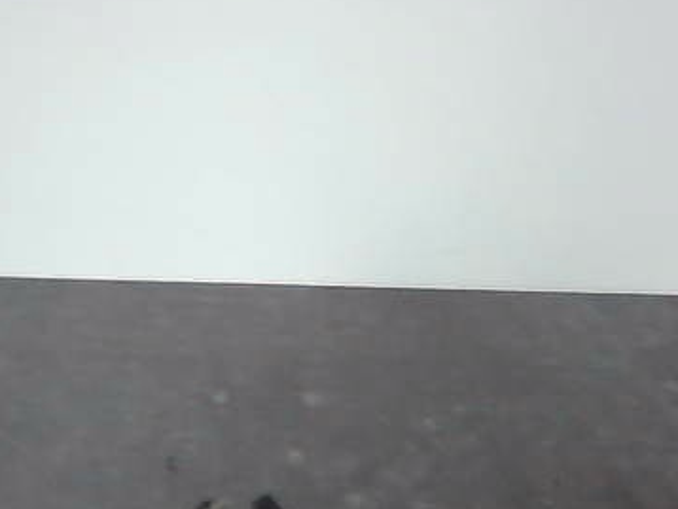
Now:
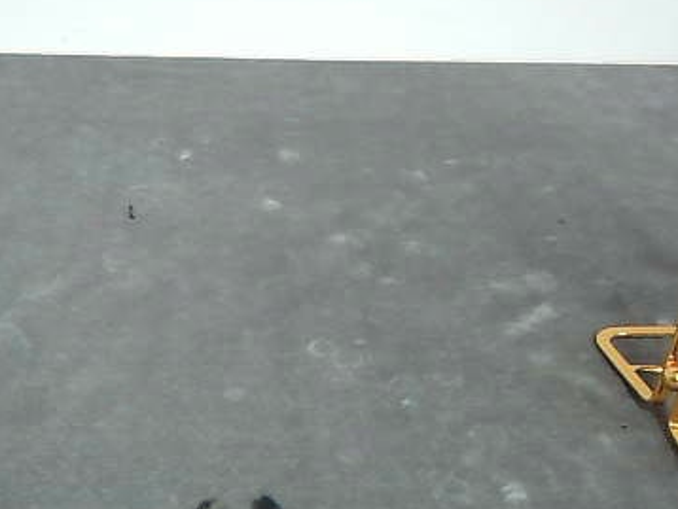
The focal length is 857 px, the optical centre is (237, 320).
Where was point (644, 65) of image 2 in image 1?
[644, 295]
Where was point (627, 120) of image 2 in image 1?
[624, 361]
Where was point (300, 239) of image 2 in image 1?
[319, 498]
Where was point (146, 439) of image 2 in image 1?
out of view
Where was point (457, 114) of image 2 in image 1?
[467, 353]
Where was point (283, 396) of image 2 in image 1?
out of view
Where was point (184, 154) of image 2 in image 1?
[220, 397]
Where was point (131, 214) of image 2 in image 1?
[171, 467]
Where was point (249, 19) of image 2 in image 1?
[280, 252]
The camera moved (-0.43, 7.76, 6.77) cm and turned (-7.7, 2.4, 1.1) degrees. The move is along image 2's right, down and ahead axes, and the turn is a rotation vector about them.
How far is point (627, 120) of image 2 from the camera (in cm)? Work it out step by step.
In image 1: (624, 361)
Lens distortion: small
With the camera's turn undone = (624, 361) rotated by (7.7, -2.4, -1.1) degrees = (582, 239)
Disparity in y = 239 − 120 = 119 px
Pixels from centre = 239 − 320 = -81 px
Depth = (focal length × move down − pixels from centre × move ahead) / disparity = (857 × 7.76 − (-81) × 6.77) / 119 = (6650.32 − (-548.37)) / 119 = 7198.69 / 119 = 60.5 cm
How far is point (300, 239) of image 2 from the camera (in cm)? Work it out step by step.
In image 1: (319, 498)
Lens distortion: small
With the camera's turn undone = (319, 498) rotated by (7.7, -2.4, -1.1) degrees = (284, 379)
Disparity in y = 379 − 239 = 140 px
Pixels from centre = 379 − 320 = 59 px
Depth = (focal length × move down − pixels from centre × move ahead) / disparity = (857 × 7.76 − 59 × 6.77) / 140 = (6650.32 − 399.43) / 140 = 6250.89 / 140 = 44.6 cm
